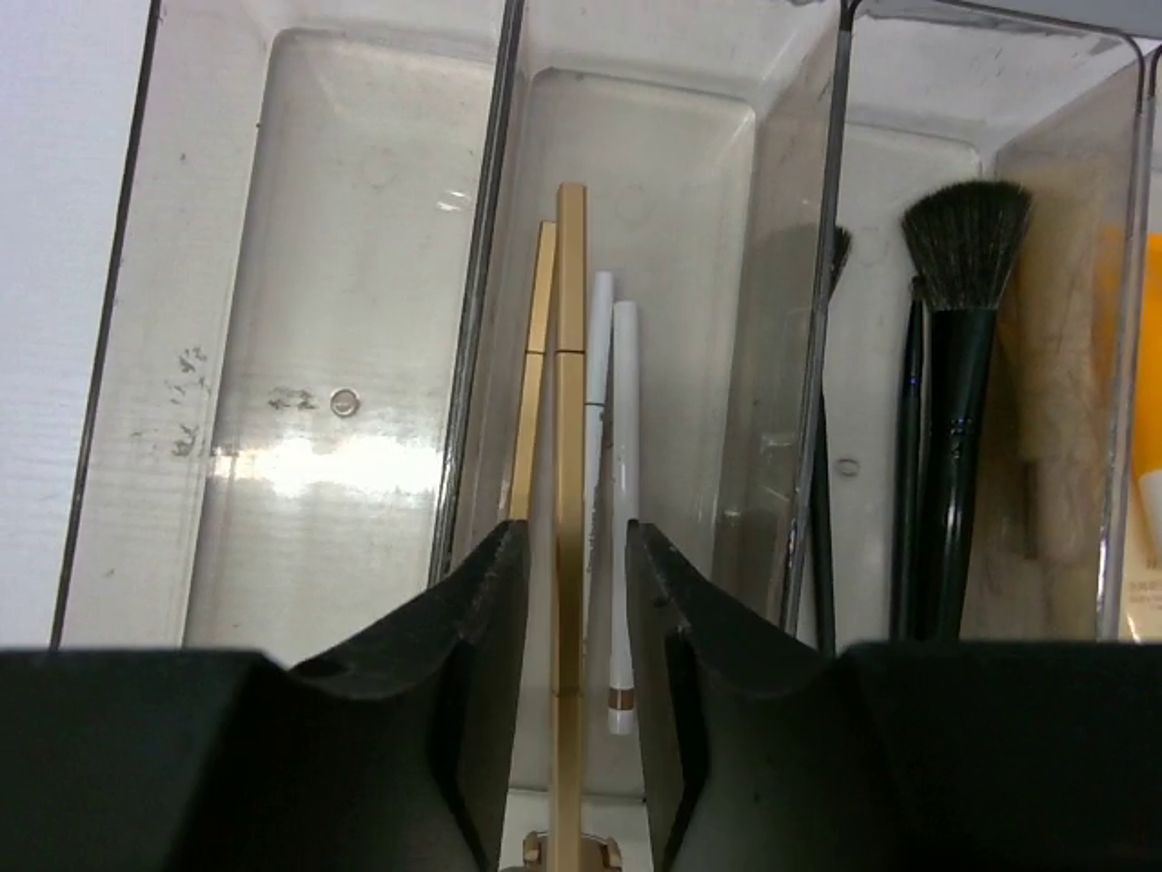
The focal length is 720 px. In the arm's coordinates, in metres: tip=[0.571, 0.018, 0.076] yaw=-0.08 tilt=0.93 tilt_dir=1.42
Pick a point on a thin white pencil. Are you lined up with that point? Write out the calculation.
Thin white pencil: at (600, 335)
Going straight down, the gripper lands at: (574, 533)
Gap right in the picture ≈ 0.014 m
Gap up in the picture ≈ 0.055 m
Picture right, in the arm's axes = (cos(yaw), sin(yaw)) = (cos(-0.08), sin(-0.08)) = (0.997, -0.080)
Picture up, in the arm's axes = (-sin(yaw), cos(yaw)) = (0.080, 0.997)
Move = gap right * picture right + gap up * picture up = 0.014 * (0.997, -0.080) + 0.055 * (0.080, 0.997) = (0.018, 0.054) m
New position = tip + move = (0.571, 0.018) + (0.018, 0.054) = (0.589, 0.072) m
Distance to move = sqrt(0.018^2 + 0.054^2) = 0.057 m
Lined up (within 0.02 m)? 0.057 >= 0.02, so no
